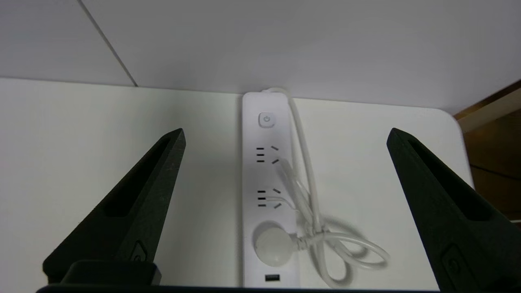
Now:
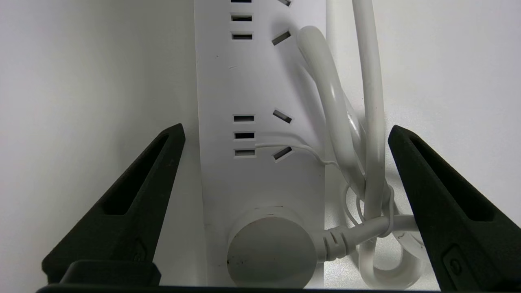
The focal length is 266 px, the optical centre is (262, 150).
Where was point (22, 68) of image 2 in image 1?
hidden
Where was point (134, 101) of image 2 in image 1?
[201, 195]
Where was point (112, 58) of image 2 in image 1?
[194, 174]
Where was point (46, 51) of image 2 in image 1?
hidden
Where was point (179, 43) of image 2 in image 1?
[226, 168]
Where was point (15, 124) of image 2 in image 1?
hidden
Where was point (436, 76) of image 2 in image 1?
[355, 187]
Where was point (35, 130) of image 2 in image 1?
hidden
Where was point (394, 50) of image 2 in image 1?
[331, 174]
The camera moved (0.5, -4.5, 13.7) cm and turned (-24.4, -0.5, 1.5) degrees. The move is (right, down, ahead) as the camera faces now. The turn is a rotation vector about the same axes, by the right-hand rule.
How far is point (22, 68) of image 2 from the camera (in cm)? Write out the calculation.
Same point in image 1: hidden, so can't triangulate
Depth ~ 13.2 cm
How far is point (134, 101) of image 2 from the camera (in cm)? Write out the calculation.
Same point in image 1: (201, 195)
Lens distortion: small
Without the rotation = (201, 195) rotated by (24.4, 0.5, -1.5) degrees = (202, 81)
Parallax in x = 202 - 134 = 68 px
Pixels from centre = 202 - 262 = -60 px
Depth = (focal length * move right - pixels from centre * move ahead) / parallax = (266 * 0.5 - (-60) * 13.7) / 68 = (133 - (-822)) / 68 = 955 / 68 = 14.0 cm
